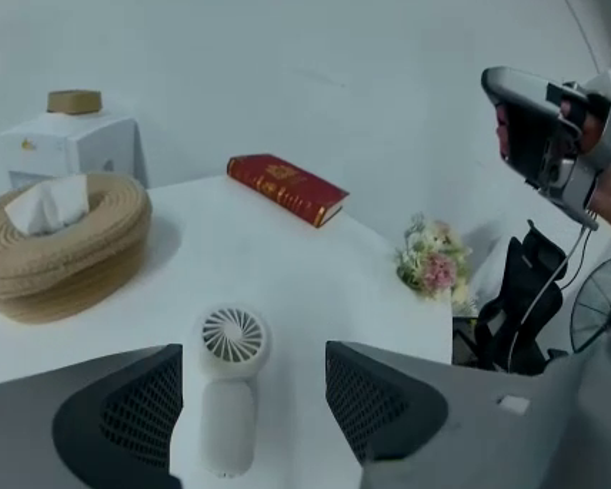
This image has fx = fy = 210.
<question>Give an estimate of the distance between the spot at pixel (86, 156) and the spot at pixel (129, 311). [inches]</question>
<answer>16.6 in.</answer>
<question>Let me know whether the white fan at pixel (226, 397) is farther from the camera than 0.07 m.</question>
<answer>Yep.</answer>
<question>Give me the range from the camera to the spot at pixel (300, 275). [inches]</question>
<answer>13.0 in.</answer>
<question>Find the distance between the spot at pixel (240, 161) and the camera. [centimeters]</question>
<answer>49.5 cm.</answer>
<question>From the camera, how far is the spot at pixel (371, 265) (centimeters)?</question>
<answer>42.8 cm.</answer>
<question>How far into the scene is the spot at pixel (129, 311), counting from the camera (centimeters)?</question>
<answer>17.5 cm.</answer>
